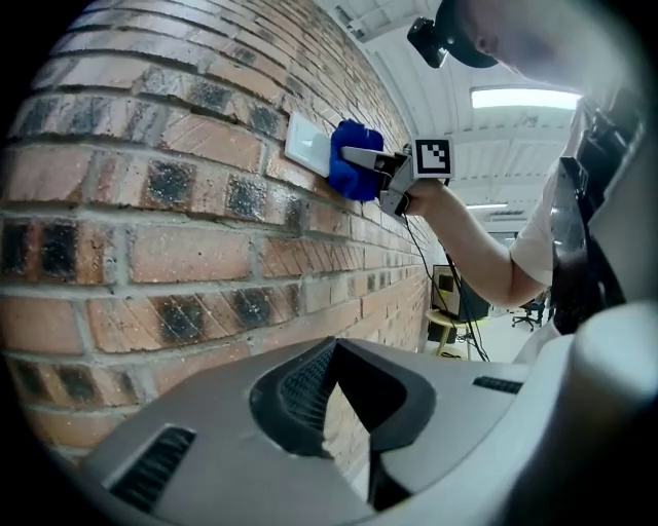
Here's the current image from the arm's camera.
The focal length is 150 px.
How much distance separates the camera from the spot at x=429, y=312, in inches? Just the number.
55.0
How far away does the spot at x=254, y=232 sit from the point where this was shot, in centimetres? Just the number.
16.3
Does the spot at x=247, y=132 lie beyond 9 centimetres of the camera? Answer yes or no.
Yes
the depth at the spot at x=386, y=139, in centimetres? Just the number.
54.0
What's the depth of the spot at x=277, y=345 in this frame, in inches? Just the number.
7.3
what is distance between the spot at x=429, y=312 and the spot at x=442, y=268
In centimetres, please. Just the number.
47.5
